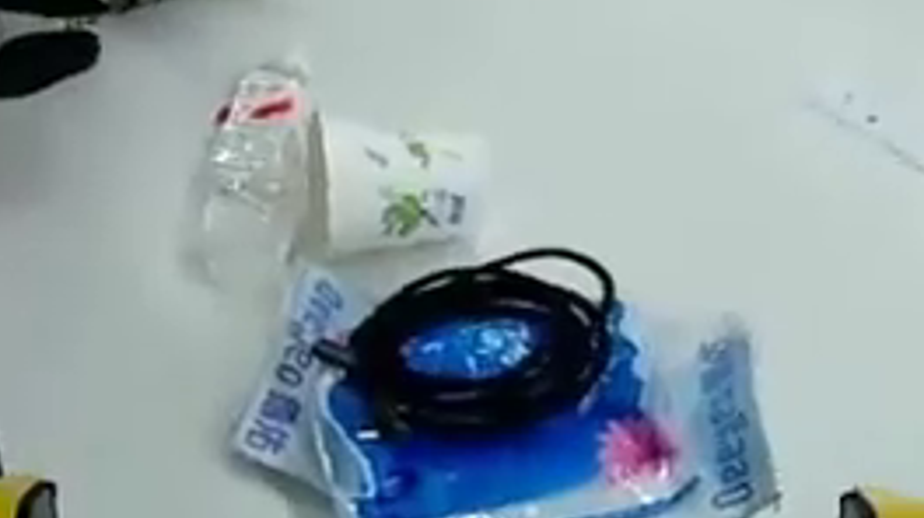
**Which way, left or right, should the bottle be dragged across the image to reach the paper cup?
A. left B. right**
B

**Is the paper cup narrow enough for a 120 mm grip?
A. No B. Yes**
B

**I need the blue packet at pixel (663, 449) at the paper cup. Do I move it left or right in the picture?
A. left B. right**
A

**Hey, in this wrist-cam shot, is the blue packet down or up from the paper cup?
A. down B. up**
A

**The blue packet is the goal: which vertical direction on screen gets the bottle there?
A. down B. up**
A

